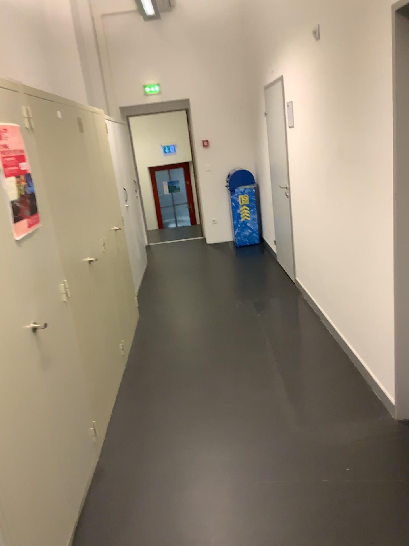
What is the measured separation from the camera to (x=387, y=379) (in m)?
2.40

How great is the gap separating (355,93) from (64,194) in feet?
5.38

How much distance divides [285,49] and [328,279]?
6.35 ft

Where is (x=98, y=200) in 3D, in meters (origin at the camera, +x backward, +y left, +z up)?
(-3.35, 0.78, 0.49)

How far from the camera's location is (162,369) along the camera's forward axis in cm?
326

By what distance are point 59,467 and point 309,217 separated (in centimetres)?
267

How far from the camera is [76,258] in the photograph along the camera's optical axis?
259 cm

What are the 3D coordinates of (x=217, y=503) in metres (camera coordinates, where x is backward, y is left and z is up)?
(-2.02, -0.06, -1.05)

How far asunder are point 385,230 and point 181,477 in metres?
1.54

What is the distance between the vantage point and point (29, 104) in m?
2.08

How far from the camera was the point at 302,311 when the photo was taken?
13.1 feet

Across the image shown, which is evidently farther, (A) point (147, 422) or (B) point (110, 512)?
(A) point (147, 422)

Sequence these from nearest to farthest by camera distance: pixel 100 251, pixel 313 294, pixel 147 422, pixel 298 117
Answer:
pixel 147 422 → pixel 100 251 → pixel 298 117 → pixel 313 294

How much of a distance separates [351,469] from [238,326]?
5.92 ft

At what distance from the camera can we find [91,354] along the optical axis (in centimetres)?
266

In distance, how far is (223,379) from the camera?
304 centimetres

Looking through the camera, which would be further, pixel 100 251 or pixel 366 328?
pixel 100 251

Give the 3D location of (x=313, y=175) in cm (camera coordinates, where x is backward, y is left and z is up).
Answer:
(-344, -83, 70)

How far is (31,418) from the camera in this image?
5.50 ft

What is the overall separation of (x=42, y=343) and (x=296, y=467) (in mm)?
1317

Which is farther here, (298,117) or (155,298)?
(155,298)

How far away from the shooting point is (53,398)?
6.30 feet

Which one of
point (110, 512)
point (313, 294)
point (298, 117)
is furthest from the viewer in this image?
point (313, 294)
